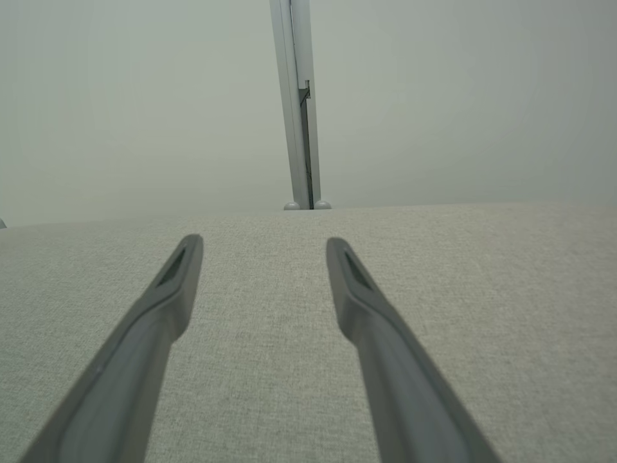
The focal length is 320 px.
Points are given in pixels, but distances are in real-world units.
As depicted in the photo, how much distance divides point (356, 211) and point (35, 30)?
2.578ft

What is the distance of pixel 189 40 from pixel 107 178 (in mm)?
410

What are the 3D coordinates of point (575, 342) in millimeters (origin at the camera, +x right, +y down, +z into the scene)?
(176, 74, 223)

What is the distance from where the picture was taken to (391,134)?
2.103ft

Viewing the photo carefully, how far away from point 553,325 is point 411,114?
480 millimetres

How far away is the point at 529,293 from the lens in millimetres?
264

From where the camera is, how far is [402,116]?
622 mm

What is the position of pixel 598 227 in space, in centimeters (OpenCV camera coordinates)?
(29.7, -0.4, 34.8)

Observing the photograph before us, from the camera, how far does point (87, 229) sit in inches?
17.52

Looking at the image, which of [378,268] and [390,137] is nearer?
[378,268]

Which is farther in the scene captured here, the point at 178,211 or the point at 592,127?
the point at 178,211

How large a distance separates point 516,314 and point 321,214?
0.241 metres

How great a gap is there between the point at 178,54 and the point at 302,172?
350 mm

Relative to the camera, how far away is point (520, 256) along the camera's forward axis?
30.8cm

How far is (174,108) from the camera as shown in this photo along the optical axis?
25.55 inches

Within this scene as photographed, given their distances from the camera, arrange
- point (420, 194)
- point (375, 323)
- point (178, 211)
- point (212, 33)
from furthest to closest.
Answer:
point (178, 211)
point (420, 194)
point (212, 33)
point (375, 323)

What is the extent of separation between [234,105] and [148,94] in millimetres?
195

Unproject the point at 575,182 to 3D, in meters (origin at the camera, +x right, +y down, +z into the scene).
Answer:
(0.515, -0.094, 0.653)

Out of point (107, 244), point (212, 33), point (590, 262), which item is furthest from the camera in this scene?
point (212, 33)

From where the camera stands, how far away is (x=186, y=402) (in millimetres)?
194

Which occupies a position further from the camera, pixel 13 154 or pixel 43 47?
pixel 13 154

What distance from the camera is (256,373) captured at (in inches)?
8.25

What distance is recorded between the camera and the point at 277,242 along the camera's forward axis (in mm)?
353
